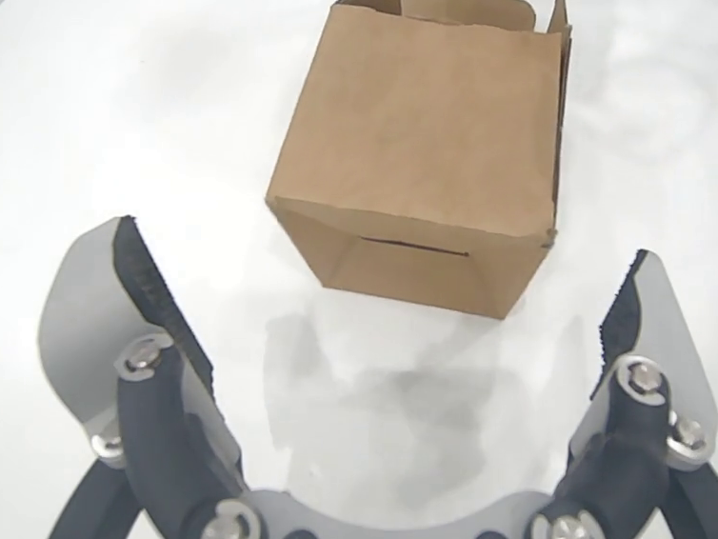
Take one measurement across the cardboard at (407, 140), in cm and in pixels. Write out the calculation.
True size ~ 8.0 cm
Opposite edges: (289, 128), (558, 156)
Apparent size = sqrt((558 - 289)**2 + (156 - 128)**2) = 270 px
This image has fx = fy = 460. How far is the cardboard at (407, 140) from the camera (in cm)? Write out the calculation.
Distance from the camera = focal length * true size / apparent size = 460 * 8.0 / 270 = 13.6 cm
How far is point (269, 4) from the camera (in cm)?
27.7
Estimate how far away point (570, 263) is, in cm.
20.3
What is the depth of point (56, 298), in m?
0.083
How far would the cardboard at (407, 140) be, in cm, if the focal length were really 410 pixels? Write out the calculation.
Distance from the camera = focal length * true size / apparent size = 410 * 8.0 / 270 = 12.1 cm
